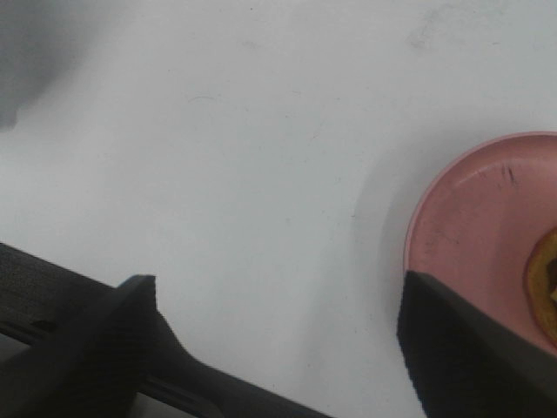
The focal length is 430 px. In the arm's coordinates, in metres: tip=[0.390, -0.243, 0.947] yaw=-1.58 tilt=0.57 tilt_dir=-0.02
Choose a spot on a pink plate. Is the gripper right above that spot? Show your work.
Pink plate: pixel (480, 219)
Going straight down, the gripper lands at: (269, 290)
Offset right in the picture ≈ 0.157 m
Offset up in the picture ≈ 0.052 m
Picture right, in the arm's axes = (cos(yaw), sin(yaw)) = (cos(-1.58), sin(-1.58)) = (-0.009, -1.000)
Picture up, in the arm's axes = (-sin(yaw), cos(yaw)) = (1.000, -0.009)
Move = offset right × picture right + offset up × picture up = 0.157 × (-0.009, -1.000) + 0.052 × (1.000, -0.009) = (0.051, -0.157) m
Target = tip + move = (0.390, -0.243) + (0.051, -0.157) = (0.441, -0.400) m
Length of the move = √(0.051² + (-0.157)²) = 0.165 m
Lined up (within 0.02 m)? 0.165 ≥ 0.02, so no
